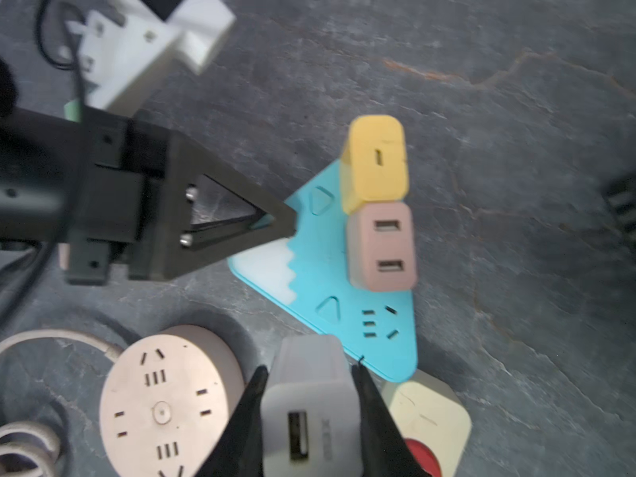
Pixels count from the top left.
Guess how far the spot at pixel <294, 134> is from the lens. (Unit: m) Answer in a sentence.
Seen from the camera, the spot at pixel <294, 134> lies at a depth of 0.219m.
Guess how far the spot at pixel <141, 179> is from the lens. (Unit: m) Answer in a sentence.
Seen from the camera, the spot at pixel <141, 179> lies at a depth of 0.102m.
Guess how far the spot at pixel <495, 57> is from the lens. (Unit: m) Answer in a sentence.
Seen from the camera, the spot at pixel <495, 57> lies at a depth of 0.208m.
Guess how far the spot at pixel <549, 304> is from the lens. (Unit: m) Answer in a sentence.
Seen from the camera, the spot at pixel <549, 304> lies at a depth of 0.191m.
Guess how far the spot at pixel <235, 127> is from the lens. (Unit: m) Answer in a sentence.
Seen from the camera, the spot at pixel <235, 127> lies at a depth of 0.225m.
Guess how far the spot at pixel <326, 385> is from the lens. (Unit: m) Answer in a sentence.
Seen from the camera, the spot at pixel <326, 385> lies at a depth of 0.067m.
